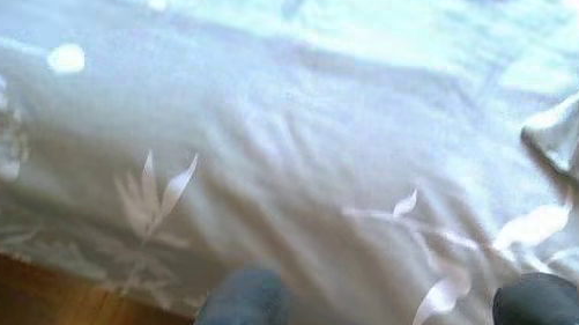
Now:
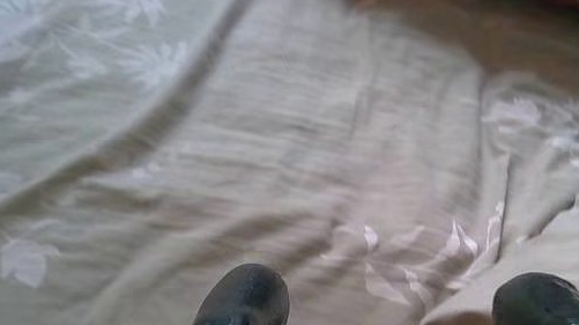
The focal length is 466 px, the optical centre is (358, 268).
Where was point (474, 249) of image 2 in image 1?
out of view
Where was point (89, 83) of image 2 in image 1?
out of view
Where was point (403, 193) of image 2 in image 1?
out of view
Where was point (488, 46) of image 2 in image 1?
out of view
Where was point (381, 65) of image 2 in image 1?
out of view
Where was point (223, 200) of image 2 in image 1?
out of view
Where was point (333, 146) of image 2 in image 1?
out of view
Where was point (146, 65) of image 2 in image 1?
out of view
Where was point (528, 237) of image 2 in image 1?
out of view
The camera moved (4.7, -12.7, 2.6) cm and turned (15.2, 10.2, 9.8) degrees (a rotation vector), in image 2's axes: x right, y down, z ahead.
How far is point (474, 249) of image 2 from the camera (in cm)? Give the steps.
Same point in image 1: out of view, so can't triangulate
Depth by eye ~ 39.1 cm
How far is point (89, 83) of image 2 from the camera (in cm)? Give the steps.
Same point in image 1: out of view, so can't triangulate
Depth by eye ~ 37.8 cm
